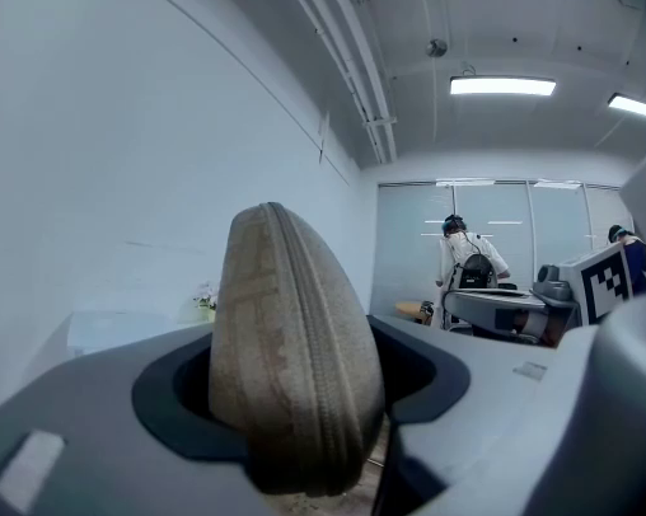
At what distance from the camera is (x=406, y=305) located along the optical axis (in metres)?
1.86

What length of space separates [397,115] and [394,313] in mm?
2924

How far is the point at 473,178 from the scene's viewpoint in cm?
209.2

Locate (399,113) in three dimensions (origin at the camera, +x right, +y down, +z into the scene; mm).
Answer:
(1270, -2196, 2419)

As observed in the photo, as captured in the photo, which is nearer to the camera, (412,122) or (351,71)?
(351,71)

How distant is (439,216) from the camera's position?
90.36 inches

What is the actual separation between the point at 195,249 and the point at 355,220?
215.7cm

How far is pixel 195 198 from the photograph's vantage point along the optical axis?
0.66 meters

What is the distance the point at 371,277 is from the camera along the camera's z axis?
256.4cm

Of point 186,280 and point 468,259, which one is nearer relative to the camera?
point 186,280

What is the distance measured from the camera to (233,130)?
0.75 meters

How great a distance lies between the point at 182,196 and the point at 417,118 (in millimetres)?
3246

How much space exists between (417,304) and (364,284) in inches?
31.72

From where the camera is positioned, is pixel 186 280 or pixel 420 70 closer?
pixel 186 280

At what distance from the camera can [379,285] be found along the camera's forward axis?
2.55m

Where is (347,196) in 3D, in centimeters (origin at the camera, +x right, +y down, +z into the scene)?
(31.4, -74.9, 226.6)

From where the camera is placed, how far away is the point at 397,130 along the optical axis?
2471 millimetres

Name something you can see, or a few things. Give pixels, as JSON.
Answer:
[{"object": "case", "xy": [293, 346]}]
